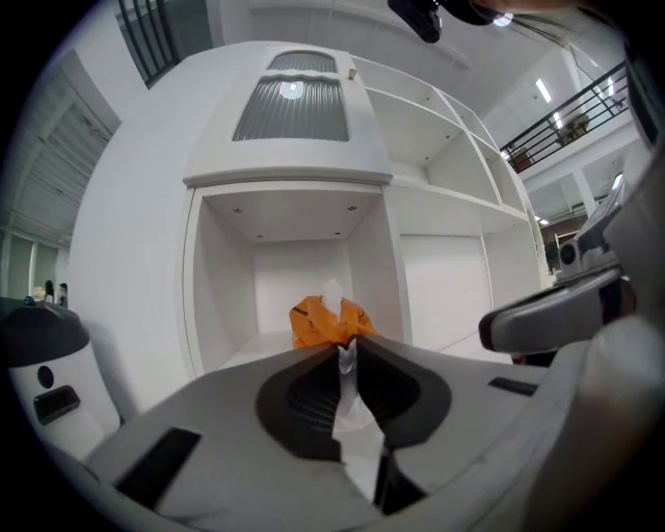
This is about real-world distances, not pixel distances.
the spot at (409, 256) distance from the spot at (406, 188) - 24cm
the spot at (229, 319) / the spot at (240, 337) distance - 5cm
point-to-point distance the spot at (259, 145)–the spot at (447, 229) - 48cm
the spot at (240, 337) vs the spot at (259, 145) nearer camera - the spot at (259, 145)
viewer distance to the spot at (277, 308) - 33cm
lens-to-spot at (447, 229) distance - 40cm
